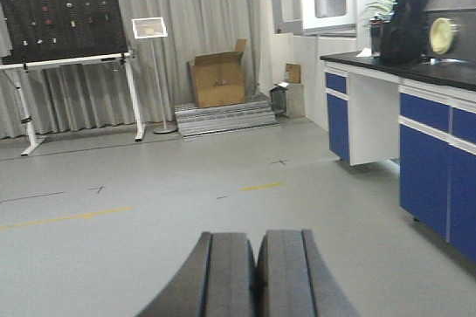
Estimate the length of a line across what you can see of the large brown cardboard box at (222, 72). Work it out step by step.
Physical size ≈ 53.0 cm
Edge pixels: (191, 77), (243, 70)
Size in the image = √((243 − 191)² + (77 − 70)²) = 52 px
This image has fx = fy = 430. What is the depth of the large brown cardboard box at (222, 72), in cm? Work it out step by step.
Depth = focal length × physical size / size in the image = 430 × 53.0 / 52 = 438.3 cm
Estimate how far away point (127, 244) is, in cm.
215.0
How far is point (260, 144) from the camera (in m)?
3.727
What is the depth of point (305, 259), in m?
0.103
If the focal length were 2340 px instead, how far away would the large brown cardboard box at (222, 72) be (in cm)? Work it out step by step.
Depth = focal length × physical size / size in the image = 2340 × 53.0 / 52 = 2385.0 cm
